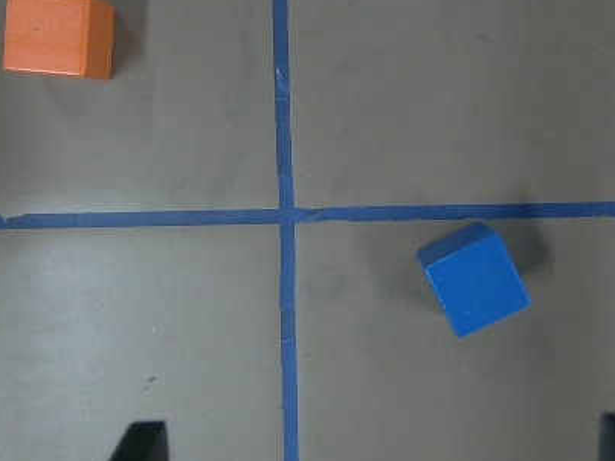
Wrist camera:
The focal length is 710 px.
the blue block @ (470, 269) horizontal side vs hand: right
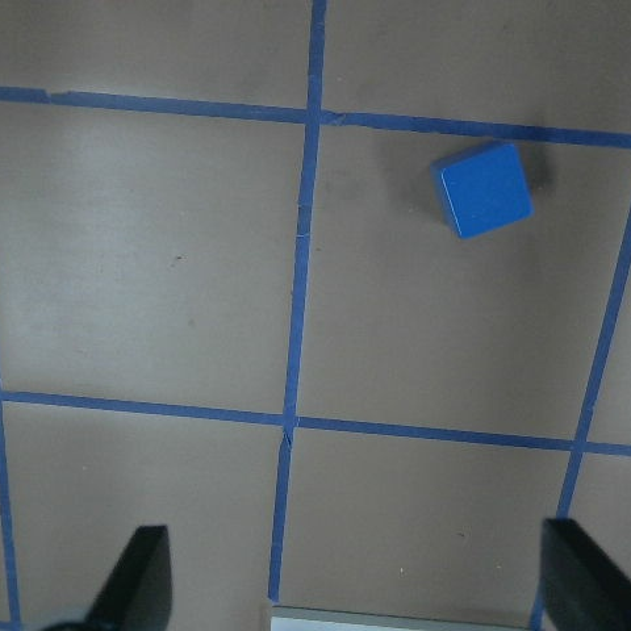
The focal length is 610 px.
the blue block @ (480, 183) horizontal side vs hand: right
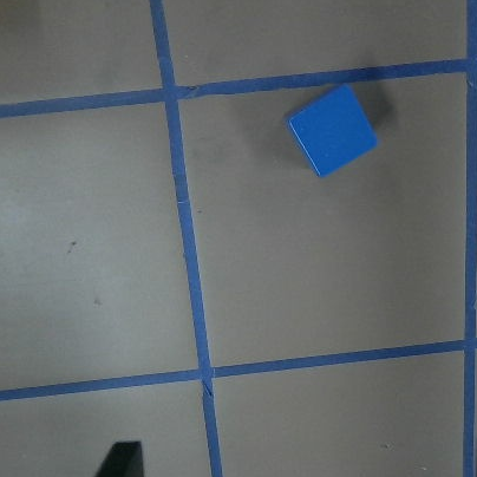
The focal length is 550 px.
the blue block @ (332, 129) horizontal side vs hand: right
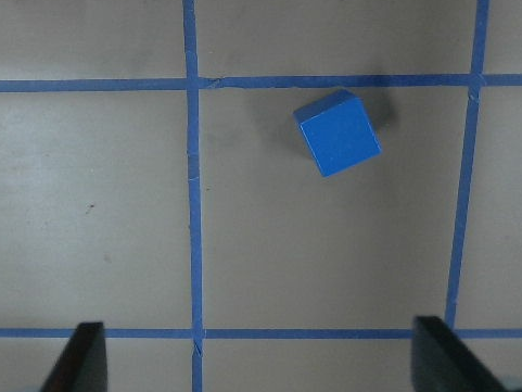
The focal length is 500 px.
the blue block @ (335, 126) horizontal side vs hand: right
